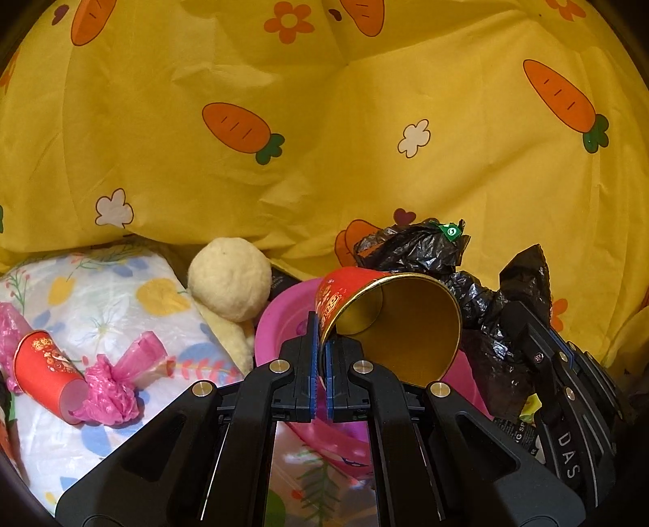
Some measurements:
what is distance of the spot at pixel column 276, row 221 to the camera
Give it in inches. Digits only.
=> 20.5
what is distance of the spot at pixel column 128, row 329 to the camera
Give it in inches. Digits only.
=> 8.4
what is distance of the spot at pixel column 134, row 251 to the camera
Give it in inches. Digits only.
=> 12.7
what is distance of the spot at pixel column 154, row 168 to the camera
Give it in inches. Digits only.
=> 11.5
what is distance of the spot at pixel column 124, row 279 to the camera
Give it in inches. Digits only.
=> 10.4
